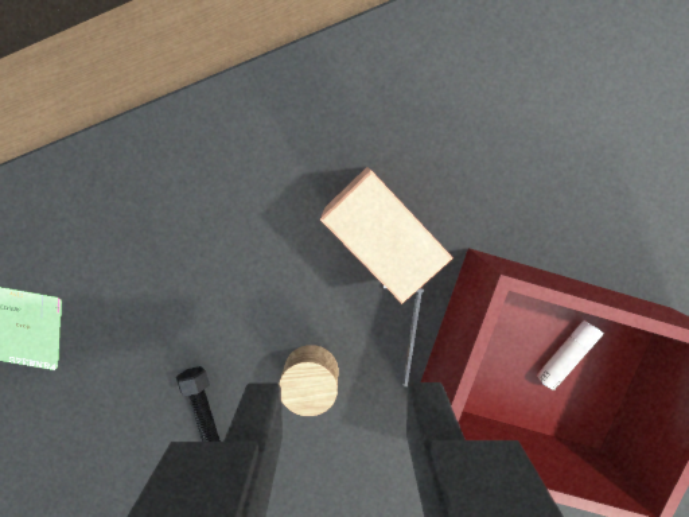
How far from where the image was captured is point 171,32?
0.88 meters

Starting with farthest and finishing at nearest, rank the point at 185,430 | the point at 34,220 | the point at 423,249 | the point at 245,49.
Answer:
the point at 245,49, the point at 185,430, the point at 34,220, the point at 423,249

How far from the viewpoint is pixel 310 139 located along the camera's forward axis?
30.9cm

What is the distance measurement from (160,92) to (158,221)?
684mm

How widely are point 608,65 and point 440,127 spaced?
0.352ft

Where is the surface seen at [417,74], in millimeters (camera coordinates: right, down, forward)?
(45, -113, 300)

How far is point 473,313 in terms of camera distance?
278mm

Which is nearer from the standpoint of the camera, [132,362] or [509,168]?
[509,168]

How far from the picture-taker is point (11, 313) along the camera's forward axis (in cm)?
33.6

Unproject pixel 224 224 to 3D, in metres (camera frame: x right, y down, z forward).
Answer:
(-0.079, -0.023, 0.321)

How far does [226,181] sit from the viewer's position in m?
0.32

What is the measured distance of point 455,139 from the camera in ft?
1.01

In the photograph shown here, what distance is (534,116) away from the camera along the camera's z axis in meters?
0.30

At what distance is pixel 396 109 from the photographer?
0.999ft

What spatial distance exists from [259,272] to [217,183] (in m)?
0.06

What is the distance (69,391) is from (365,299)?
0.22 m
